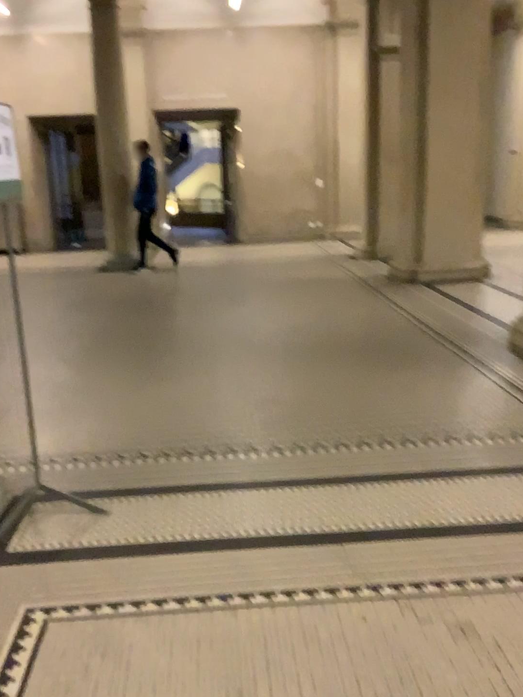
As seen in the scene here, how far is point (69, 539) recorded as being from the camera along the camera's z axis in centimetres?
332

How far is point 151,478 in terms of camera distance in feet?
13.2

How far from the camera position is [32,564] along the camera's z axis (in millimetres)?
3114

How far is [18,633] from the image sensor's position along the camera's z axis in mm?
2660

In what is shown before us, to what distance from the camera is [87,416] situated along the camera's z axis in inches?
194

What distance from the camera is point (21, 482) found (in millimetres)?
3962

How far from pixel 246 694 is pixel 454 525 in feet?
4.69

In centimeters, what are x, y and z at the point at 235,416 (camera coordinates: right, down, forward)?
(-17, 44, 493)

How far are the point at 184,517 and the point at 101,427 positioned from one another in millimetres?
1391

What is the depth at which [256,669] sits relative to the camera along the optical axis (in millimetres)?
2422

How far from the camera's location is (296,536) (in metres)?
3.34

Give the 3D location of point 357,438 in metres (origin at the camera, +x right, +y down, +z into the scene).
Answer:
(0.56, 0.53, 4.52)

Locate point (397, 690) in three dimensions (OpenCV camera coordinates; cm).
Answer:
(41, 103, 230)

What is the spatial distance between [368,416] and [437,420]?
42cm

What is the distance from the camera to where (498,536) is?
129 inches

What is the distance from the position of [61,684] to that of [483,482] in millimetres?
2297
